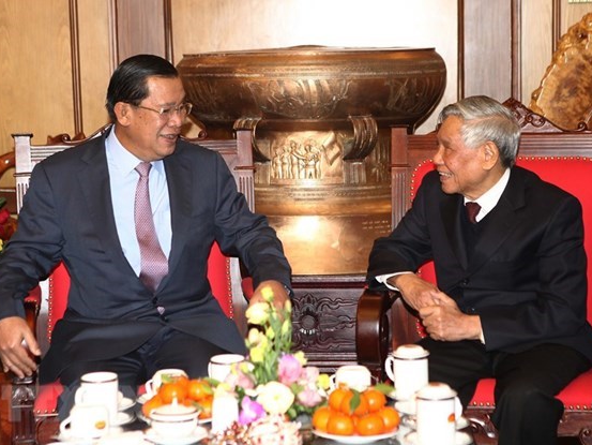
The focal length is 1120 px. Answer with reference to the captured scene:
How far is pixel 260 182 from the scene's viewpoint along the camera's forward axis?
425 cm

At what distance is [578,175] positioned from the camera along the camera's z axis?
3.32m

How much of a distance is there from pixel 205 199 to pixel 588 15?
6.88 ft

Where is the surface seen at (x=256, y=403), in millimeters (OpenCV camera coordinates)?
(-75, 341, 2112)

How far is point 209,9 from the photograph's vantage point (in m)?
4.95

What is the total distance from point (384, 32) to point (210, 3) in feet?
2.57

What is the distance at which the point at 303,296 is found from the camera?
365cm

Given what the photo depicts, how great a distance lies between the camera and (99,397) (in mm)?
2353

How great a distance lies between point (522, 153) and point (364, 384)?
1251 millimetres

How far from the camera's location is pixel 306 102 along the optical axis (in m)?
4.06

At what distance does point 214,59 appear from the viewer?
4157mm

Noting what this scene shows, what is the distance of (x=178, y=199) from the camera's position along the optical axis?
317cm

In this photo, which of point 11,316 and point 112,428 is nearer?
point 112,428

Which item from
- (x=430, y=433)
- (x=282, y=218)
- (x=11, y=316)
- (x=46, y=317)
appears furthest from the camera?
(x=282, y=218)

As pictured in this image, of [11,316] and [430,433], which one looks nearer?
[430,433]

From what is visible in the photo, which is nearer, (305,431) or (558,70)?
(305,431)

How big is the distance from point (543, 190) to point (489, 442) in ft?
2.42

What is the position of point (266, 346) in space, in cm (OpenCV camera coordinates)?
(-6, 24, 217)

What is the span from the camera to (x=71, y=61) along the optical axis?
4.94 m

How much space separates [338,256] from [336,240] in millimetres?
160

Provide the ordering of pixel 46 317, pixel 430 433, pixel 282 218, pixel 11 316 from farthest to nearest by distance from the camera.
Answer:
pixel 282 218 > pixel 46 317 > pixel 11 316 > pixel 430 433

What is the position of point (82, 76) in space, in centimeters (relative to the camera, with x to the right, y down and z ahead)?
(-94, -64, 496)

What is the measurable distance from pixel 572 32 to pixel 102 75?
2.02 m
